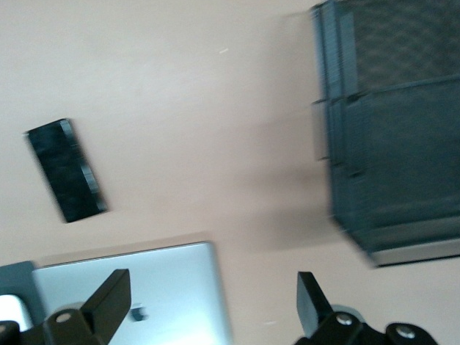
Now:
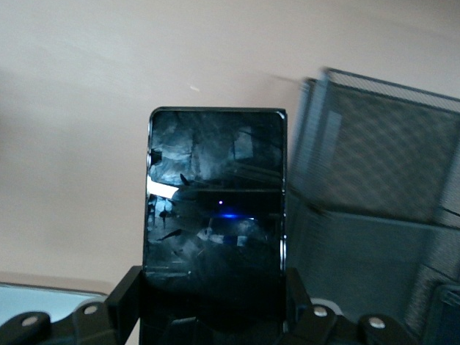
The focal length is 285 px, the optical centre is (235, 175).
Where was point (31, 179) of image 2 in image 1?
[125, 167]
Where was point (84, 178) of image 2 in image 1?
[163, 153]
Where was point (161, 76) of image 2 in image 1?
[195, 52]
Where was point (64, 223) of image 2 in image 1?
[160, 194]
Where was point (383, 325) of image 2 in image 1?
on the gripper
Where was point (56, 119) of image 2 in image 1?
[128, 115]
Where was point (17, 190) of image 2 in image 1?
[119, 179]
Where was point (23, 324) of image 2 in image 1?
on the gripper
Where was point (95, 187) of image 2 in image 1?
[174, 158]
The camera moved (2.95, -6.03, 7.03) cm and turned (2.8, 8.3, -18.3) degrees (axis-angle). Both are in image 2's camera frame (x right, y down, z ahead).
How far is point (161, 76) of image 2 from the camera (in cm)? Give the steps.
In image 1: (195, 52)
Lens distortion: small
Corrected for the turn = (195, 52) rotated by (-2.8, -8.3, 18.3) degrees = (193, 53)
Shift in x = 193 − 161 = 32 px
Pixels from centre = 193 − 235 = -42 px
Depth = (focal length × move right − pixels from centre × move ahead) / shift = (285 × 2.95 − (-42) × 7.03) / 32 = (840.75 − (-295.26)) / 32 = 1136.01 / 32 = 35.5 cm
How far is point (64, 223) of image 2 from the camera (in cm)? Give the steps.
In image 1: (160, 194)
Lens distortion: small
Corrected for the turn = (160, 194) rotated by (-2.8, -8.3, 18.3) degrees = (110, 176)
Shift in y = 176 − 223 = -47 px
Pixels from centre = 176 − 175 = 1 px
Depth = (focal length × move down − pixels from centre × move ahead) / shift = (285 × (-6.03) − 1 × 7.03) / (-47) = (-1718.55 − 7.03) / (-47) = -1725.58 / (-47) = 36.7 cm
